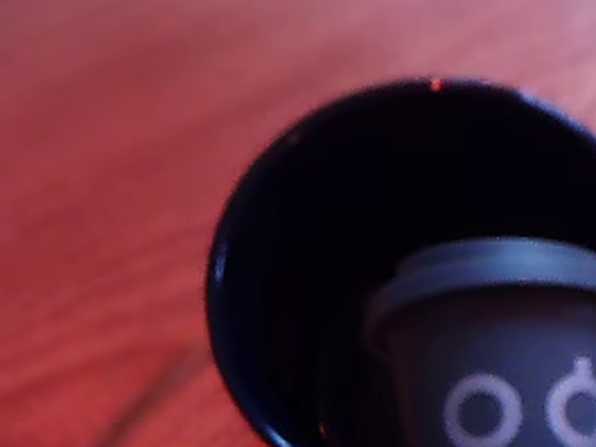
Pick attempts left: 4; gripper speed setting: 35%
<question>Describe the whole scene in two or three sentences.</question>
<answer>A reddish surface with a wood-like grain fills the left and top of the view. On the right is a glossy, very dark object with a curved rim, and a grey-blue cup-like shape with pale ring-shaped markings appears within its outline. The image is soft and dimly lit, and both objects are cut off by the edge of the frame.</answer>
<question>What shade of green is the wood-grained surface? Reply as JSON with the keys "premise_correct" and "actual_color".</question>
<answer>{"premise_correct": false, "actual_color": "red"}</answer>
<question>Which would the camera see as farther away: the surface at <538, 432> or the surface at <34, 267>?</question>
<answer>surface at <34, 267></answer>
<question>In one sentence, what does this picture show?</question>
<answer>A blurry close-up shows a glossy, dark round-rimmed object and a grey-blue cup-shaped item with a lid-like top, against a reddish wood-grained surface.</answer>
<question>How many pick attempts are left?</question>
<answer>4 attempts</answer>
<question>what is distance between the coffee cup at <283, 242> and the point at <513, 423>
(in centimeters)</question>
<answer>12.0</answer>
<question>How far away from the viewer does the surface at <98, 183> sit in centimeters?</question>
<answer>31.4</answer>
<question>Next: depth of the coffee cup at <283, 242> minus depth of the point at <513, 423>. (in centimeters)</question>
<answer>11.6</answer>
